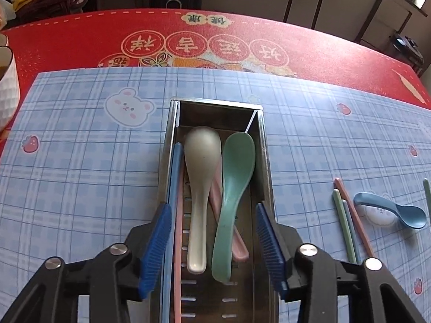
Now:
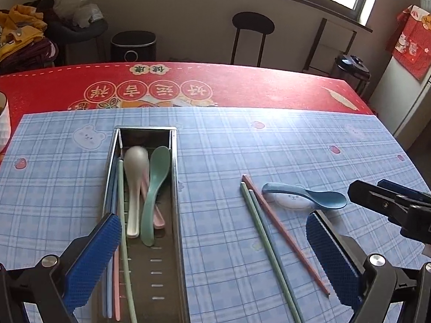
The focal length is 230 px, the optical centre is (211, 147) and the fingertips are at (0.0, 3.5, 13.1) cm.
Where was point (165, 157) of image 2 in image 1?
[248, 149]
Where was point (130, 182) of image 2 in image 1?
[193, 183]
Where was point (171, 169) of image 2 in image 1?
[259, 169]
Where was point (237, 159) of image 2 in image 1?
[328, 154]
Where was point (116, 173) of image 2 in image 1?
[174, 167]
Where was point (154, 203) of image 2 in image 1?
[234, 224]
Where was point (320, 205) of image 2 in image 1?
[404, 222]
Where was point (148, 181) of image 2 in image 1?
[222, 183]
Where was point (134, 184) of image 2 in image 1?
[200, 186]
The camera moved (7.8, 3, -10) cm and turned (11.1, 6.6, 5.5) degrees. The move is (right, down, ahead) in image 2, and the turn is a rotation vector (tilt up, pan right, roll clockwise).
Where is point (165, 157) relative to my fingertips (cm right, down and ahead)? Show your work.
Same point in image 1: (248, 149)
Lens distortion: small
Corrected for the turn = (248, 149) rotated by (-11.1, -6.6, -5.5) degrees = (224, 192)
Parallax in x = 224 - 165 = 59 px
Pixels from centre = 224 - 211 = 13 px
Depth = (focal length * move right - pixels from centre * move ahead) / parallax = (230 * 7.8 - 13 * (-10)) / 59 = (1794 - (-130)) / 59 = 1924 / 59 = 32.6 cm
Right of the camera = (x - centre x) * depth / focal length = (165 - 211) * 32.6 / 230 = -6.5 cm
Down from the camera = (y - centre y) * depth / focal length = (157 - 147) * 32.6 / 230 = 1.4 cm
From the fingertips = (right, down, depth) - fingertips = (-6.5, 1.4, 32.6) - (0.0, 3.5, 13.1) = (-6.5, -2.1, 19.5) cm
Between the fingers? no
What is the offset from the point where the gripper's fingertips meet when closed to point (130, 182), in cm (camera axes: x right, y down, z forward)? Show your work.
Same point in image 1: (193, 183)
Lens distortion: small
Corrected for the turn = (193, 183) rotated by (-11.1, -6.6, -5.5) degrees = (170, 235)
Parallax in y = 235 - 182 = 53 px
Pixels from centre = 235 - 147 = 88 px
Depth = (focal length * move down - pixels from centre * move ahead) / parallax = (230 * 3 - 88 * (-10)) / 53 = (690 - (-880)) / 53 = 1570 / 53 = 29.6 cm
Right of the camera ≈ -11.1 cm
Down from the camera ≈ 4.8 cm
From the fingertips = (right, down, depth) - fingertips = (-11.1, 4.8, 29.6) - (0.0, 3.5, 13.1) = (-11.1, 1.3, 16.5) cm
Between the fingers? no
